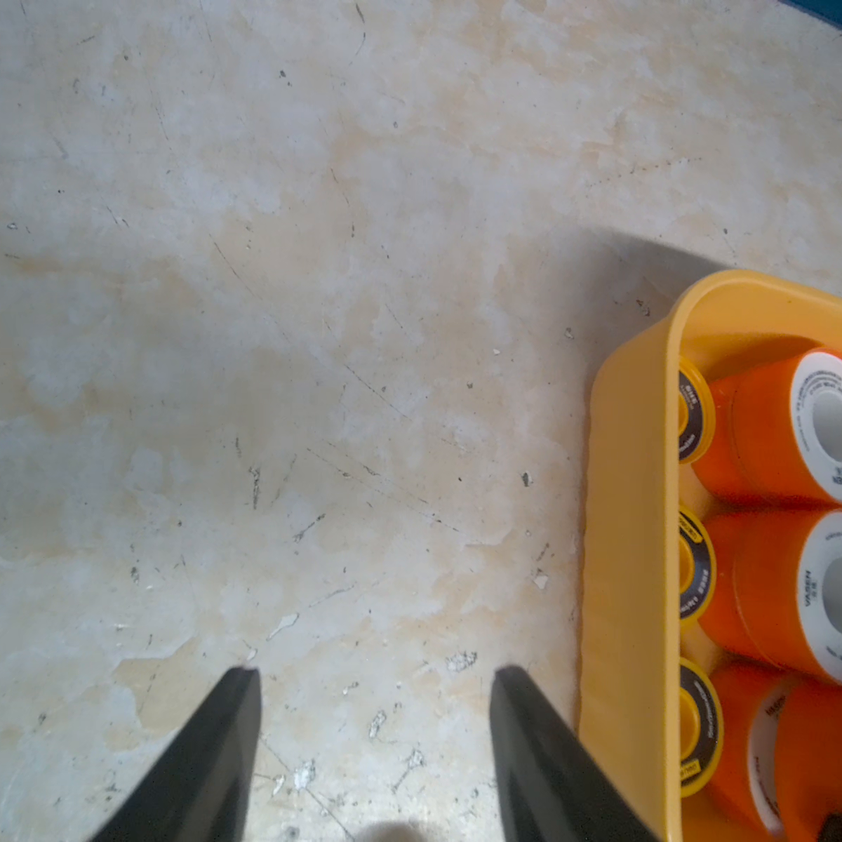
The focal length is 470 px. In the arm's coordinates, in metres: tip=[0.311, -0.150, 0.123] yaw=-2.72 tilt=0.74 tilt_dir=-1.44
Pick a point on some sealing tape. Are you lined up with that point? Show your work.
Sealing tape: pixel (838, 430)
Spot straight below the gripper: (319, 613)
Offset right in the picture ≈ 0.238 m
Offset up in the picture ≈ 0.075 m
Picture right, in the arm's axes = (cos(yaw), sin(yaw)) = (cos(-2.72), sin(-2.72)) = (-0.912, -0.409)
Picture up, in the arm's axes = (-sin(yaw), cos(yaw)) = (0.409, -0.912)
Move = offset right × picture right + offset up × picture up = 0.238 × (-0.912, -0.409) + 0.075 × (0.409, -0.912) = (-0.186, -0.166) m
Goal = tip + move = (0.311, -0.150) + (-0.186, -0.166) = (0.125, -0.316) m
Distance to move = √((-0.186)² + (-0.166)²) = 0.249 m
Lined up (within 0.02 m)? 0.249 ≥ 0.02, so no
